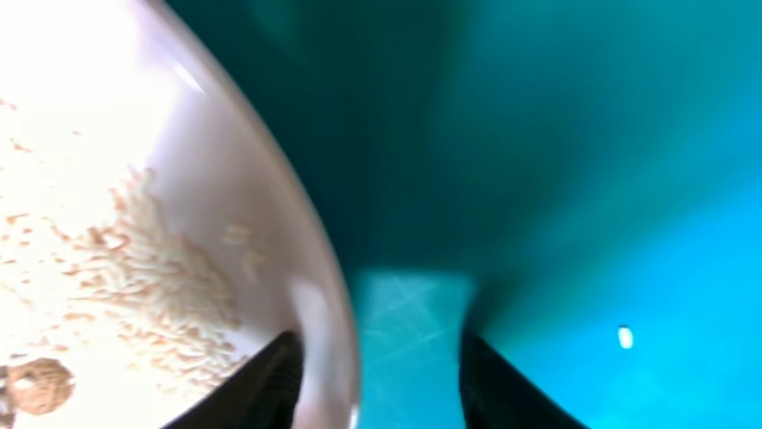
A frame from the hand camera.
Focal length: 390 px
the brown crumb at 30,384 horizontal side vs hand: left
